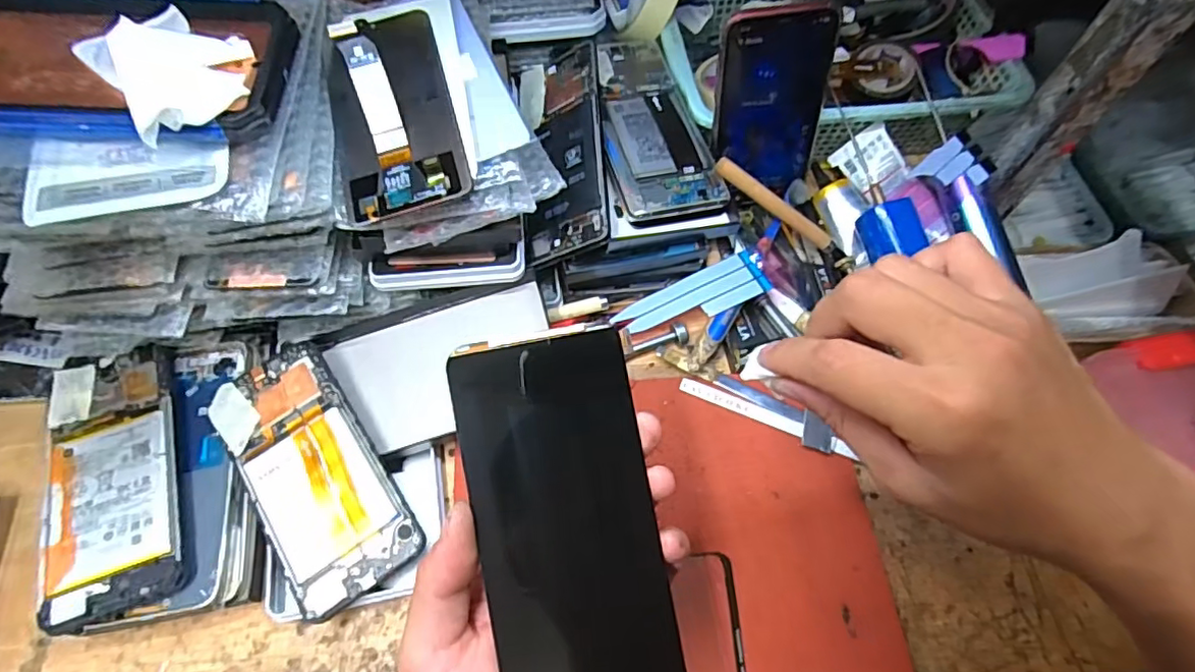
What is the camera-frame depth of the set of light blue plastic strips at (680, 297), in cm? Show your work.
Edges: (611, 323), (758, 254)
Actual size parallel to the image plane ≈ 11.6 cm
Apparent size = √((758 - 611)² + (323 - 254)²) = 162 px
Focal length ≈ 600 px
Distance from the camera = focal length × actual size / apparent size = 600 × 11.6 / 162 = 43.0 cm
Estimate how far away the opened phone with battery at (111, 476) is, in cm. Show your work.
Edges: (87, 365), (105, 622)
Actual size parallel to the image plane ≈ 15.6 cm
Apparent size = √((105 - 87)² + (622 - 365)²) = 258 px
Distance from the camera = focal length × actual size / apparent size = 600 × 15.6 / 258 = 36.3 cm
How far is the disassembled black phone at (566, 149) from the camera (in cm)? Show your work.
Edges: (567, 51), (567, 256)
Actual size parallel to the image plane ≈ 14.5 cm
Apparent size = 256 - 51 = 205 px
Distance from the camera = focal length × actual size / apparent size = 600 × 14.5 / 205 = 42.4 cm
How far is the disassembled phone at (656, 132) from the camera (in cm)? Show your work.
Edges: (615, 41), (682, 216)
Actual size parallel to the image plane ≈ 13.8 cm
Apparent size = √((682 - 615)² + (216 - 41)²) = 187 px
Distance from the camera = focal length × actual size / apparent size = 600 × 13.8 / 187 = 44.3 cm
